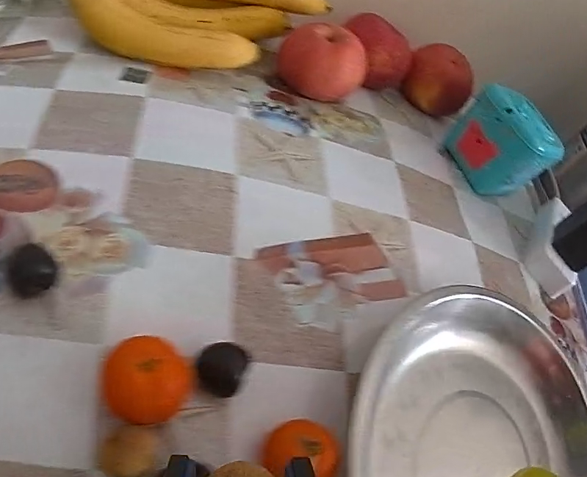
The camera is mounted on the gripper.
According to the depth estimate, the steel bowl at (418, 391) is 9.9 inches from the camera.
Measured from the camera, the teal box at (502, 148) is 14.3 inches away.
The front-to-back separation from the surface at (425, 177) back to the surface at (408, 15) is 3.1 inches.
